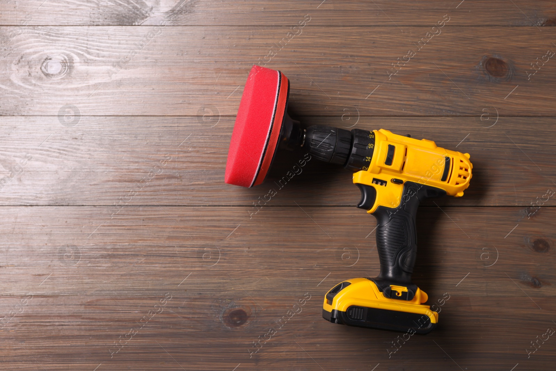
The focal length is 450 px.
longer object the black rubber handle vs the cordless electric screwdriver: cordless electric screwdriver
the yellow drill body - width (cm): 7.8
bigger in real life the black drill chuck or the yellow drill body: yellow drill body
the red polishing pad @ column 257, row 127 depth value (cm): 45.9
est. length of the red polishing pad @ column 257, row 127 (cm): 12.2
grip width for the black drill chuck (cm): 3.8
